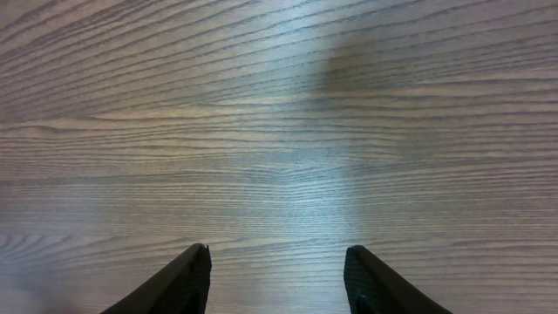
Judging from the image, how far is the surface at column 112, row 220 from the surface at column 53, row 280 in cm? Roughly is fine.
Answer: Close to 20 centimeters.
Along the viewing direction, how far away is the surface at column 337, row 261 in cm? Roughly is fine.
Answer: Depth: 32 centimeters.
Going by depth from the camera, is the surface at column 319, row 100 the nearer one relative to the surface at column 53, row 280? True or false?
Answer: True
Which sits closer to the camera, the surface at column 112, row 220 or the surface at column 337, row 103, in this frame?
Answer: The surface at column 337, row 103, by the look of it.
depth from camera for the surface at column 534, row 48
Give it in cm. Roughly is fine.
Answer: Around 20 centimeters.
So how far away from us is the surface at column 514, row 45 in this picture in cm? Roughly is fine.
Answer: 20 centimeters, roughly.
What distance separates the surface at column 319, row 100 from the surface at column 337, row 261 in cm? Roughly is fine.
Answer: approx 19 centimeters
